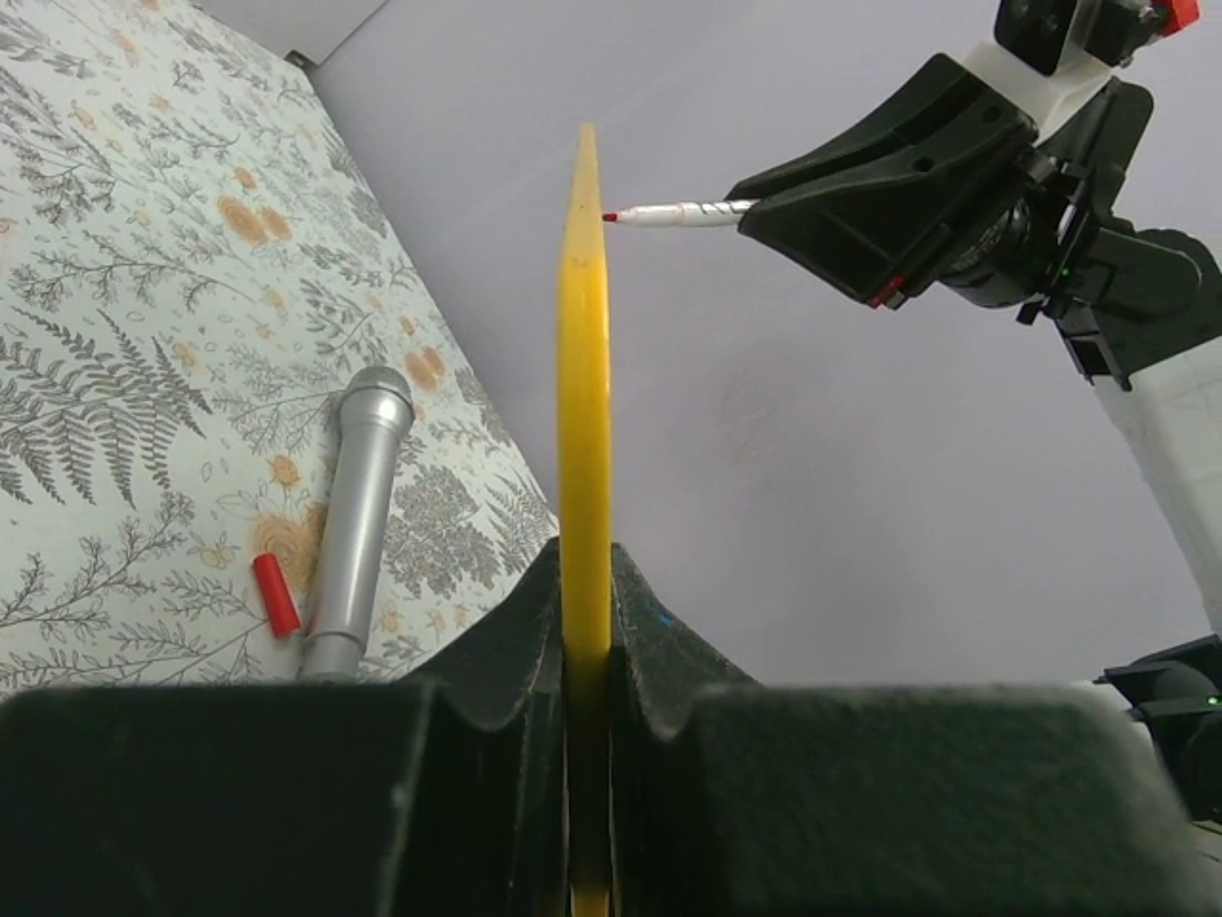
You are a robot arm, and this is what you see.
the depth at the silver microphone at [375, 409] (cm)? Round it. 48 centimeters, roughly.
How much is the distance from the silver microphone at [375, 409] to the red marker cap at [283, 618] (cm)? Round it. Somewhere around 16 centimeters.
